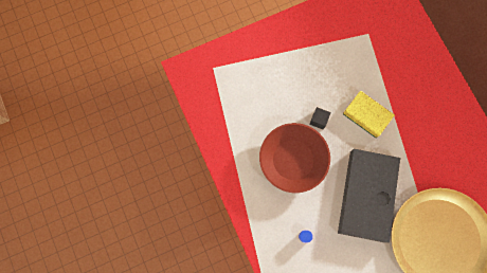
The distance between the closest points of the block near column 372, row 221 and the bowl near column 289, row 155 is 45 mm.
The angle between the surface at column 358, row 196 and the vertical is 90 deg.
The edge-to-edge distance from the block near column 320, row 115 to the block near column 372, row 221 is 76 mm.
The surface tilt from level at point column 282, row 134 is 47 deg.
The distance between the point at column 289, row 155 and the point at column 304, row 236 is 178 mm.
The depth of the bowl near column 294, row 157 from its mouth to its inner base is 31 mm.
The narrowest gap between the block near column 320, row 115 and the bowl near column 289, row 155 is 15 mm.
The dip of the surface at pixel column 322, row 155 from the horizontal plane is 48 deg.
